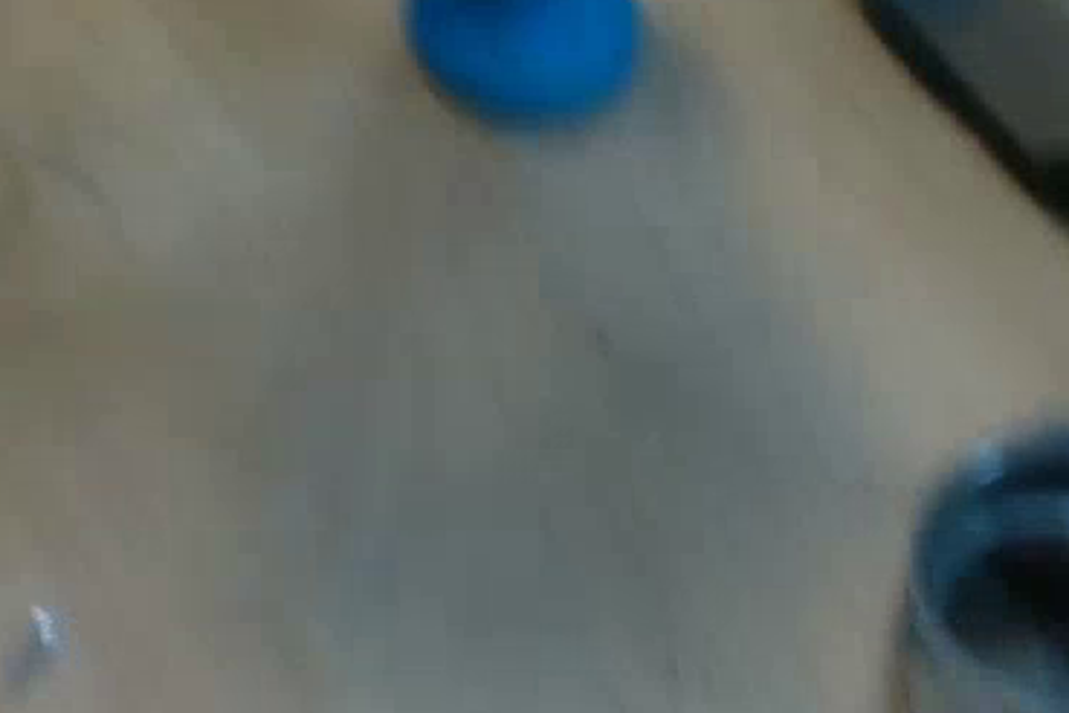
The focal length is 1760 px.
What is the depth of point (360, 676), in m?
0.334
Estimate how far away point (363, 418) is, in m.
0.359
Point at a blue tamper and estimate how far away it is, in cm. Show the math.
Position in the image: (525, 13)
Edge pixels: (407, 4), (638, 4)
Size in pixels = 638 - 407 = 231 px
Physical size ~ 5.0 cm
Depth = focal length * physical size / size in pixels = 1760 * 5.0 / 231 = 38.1 cm
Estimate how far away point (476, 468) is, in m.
0.355
